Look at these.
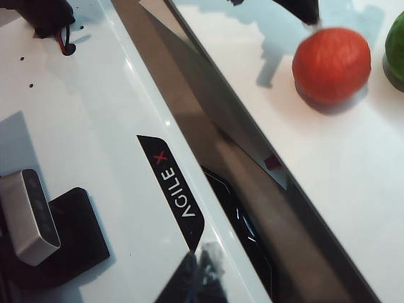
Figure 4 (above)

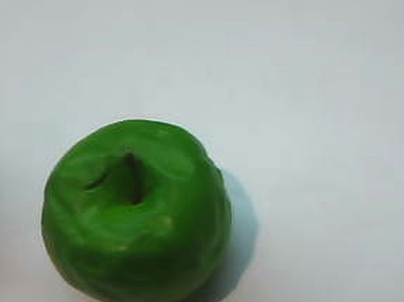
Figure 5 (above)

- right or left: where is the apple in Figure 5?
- Left.
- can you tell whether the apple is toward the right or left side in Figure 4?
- Right.
